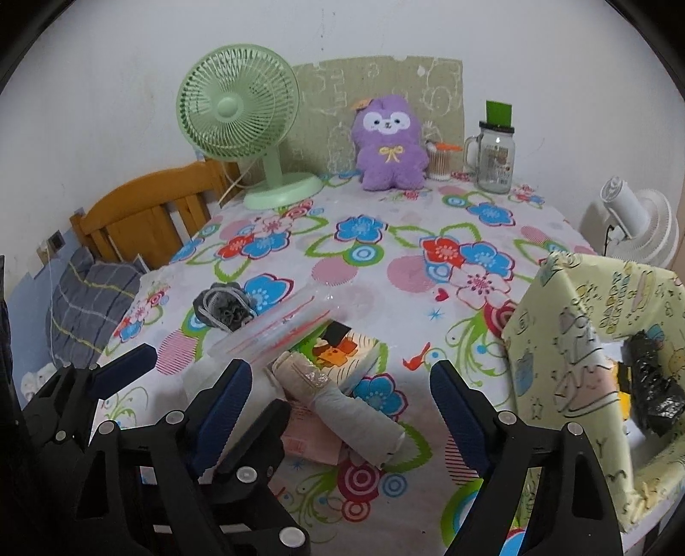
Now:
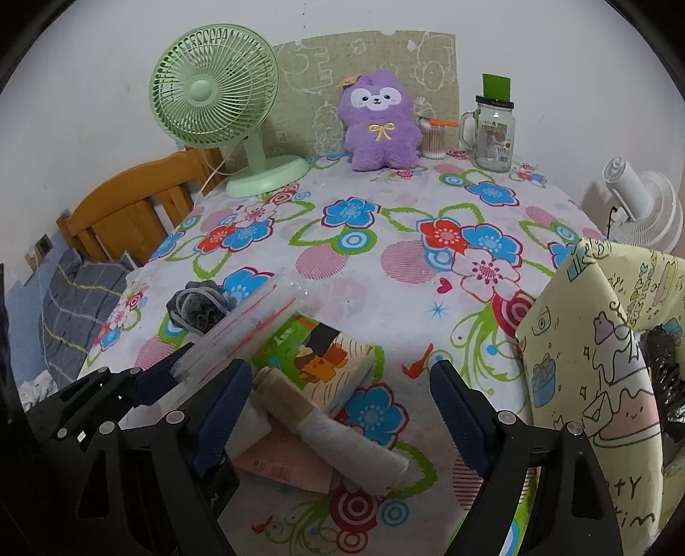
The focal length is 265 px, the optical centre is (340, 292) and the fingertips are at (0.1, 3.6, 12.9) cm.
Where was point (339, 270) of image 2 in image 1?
[350, 279]
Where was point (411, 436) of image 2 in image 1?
[410, 418]
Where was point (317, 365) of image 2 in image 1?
[331, 353]
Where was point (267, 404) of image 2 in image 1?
[289, 383]
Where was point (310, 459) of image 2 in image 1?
[322, 434]
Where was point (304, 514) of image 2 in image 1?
[314, 485]
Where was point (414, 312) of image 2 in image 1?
[415, 315]
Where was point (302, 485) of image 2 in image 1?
[315, 457]
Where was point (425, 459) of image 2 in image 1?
[421, 437]
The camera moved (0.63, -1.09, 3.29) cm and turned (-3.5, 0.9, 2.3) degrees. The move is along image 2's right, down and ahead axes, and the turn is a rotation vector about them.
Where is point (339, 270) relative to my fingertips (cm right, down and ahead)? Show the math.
In image 1: (350, 279)
Lens distortion: small
Corrected for the turn = (350, 279) rotated by (3.5, -0.9, -2.3) degrees = (345, 262)
Disparity in y = 262 − 270 = -8 px, too small to triangulate
Estimated depth ≈ 24.8 cm
Right of the camera = (x − centre x) × depth / focal length = (339 − 340) × 24.8 / 265 = -0.1 cm
Down from the camera = (y − centre y) × depth / focal length = (270 − 292) × 24.8 / 265 = -2.1 cm
Offset = (right, down, depth) − fingertips = (-0.1, -2.1, 24.8) − (0.1, 3.6, 12.9) = (-0.2, -5.7, 11.9) cm
Between the fingers? no
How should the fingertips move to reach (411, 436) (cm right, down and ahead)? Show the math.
In image 1: (410, 418)
Lens distortion: too large to triangulate
Estimated depth ≈ 13.6 cm
Right of the camera ≈ 4.2 cm
Down from the camera ≈ 8.5 cm
Offset = (right, down, depth) − fingertips = (4.2, 8.5, 13.6) − (0.1, 3.6, 12.9) = (4.1, 4.9, 0.7) cm
Between the fingers? no
